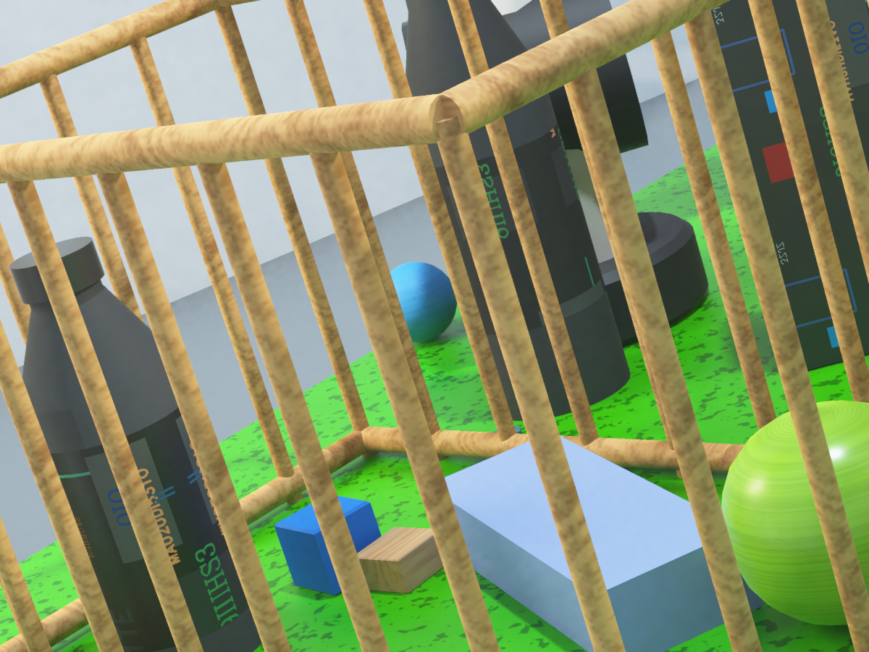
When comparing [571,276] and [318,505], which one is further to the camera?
[571,276]

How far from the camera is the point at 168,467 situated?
29.85 inches

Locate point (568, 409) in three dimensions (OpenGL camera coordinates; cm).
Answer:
(5.6, -3.5, -92.5)

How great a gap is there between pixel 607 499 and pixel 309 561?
0.420 ft

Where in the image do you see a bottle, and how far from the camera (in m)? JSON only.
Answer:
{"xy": [151, 454], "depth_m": 0.754}

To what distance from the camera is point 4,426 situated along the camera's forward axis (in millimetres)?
3591

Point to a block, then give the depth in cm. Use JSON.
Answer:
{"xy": [624, 540], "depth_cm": 70.8}

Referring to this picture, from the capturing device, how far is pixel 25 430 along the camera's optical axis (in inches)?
26.62

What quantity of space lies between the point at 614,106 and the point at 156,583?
1.291 feet

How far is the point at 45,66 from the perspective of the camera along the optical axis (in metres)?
0.836

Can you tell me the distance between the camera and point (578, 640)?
707 mm

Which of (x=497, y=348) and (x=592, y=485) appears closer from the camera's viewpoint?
(x=592, y=485)

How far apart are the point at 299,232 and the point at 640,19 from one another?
0.410 m

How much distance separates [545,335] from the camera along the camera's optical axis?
0.916 m

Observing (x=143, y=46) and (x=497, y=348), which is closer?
(x=143, y=46)

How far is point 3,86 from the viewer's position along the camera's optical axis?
2.703 ft

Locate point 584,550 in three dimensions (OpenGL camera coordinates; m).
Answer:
(0.035, -0.053, -0.517)

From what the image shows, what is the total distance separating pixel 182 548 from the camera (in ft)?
2.505

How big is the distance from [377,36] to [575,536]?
36.2 cm
